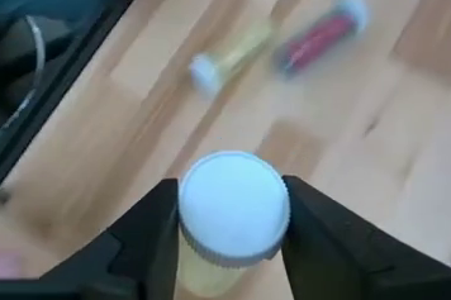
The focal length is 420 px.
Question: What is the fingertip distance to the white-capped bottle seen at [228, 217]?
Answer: 0.7 in.

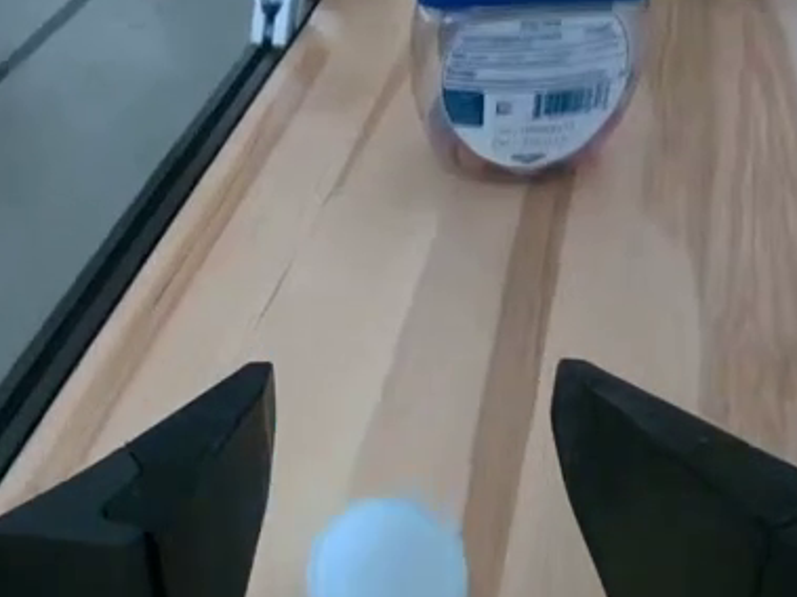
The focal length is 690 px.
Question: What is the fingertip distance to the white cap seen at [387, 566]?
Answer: 1.1 in.

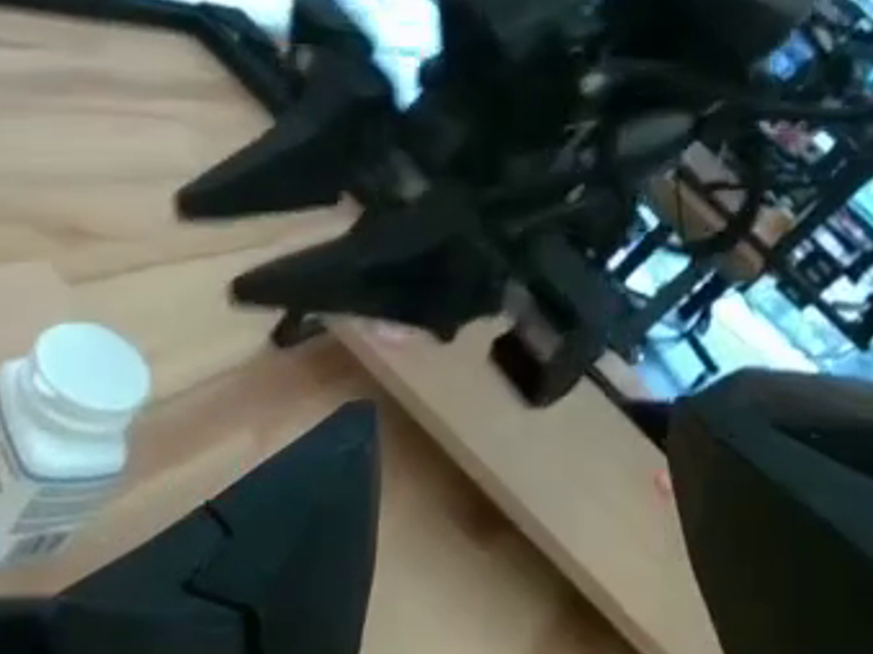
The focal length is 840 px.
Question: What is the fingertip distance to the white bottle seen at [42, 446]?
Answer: 8.4 in.

